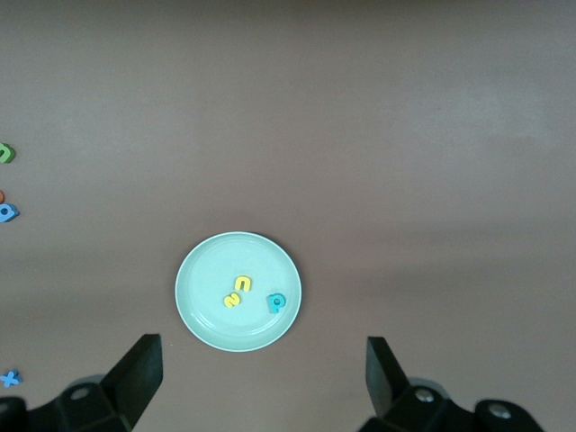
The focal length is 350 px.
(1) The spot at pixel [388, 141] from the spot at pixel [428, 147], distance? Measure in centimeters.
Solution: distance from the spot at pixel [388, 141] to the spot at pixel [428, 147] is roughly 7cm
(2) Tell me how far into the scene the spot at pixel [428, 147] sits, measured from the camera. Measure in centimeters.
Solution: The spot at pixel [428, 147] has a depth from the camera of 55cm.
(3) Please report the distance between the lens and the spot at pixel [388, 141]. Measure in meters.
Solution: The estimated depth of the spot at pixel [388, 141] from the camera is 0.55m.
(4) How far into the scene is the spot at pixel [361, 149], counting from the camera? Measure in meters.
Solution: Along the camera's viewing axis, the spot at pixel [361, 149] is 0.55m out.
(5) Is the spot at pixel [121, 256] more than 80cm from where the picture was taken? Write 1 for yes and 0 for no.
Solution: 0
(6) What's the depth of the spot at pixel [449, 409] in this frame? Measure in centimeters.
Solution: The depth of the spot at pixel [449, 409] is 10cm.
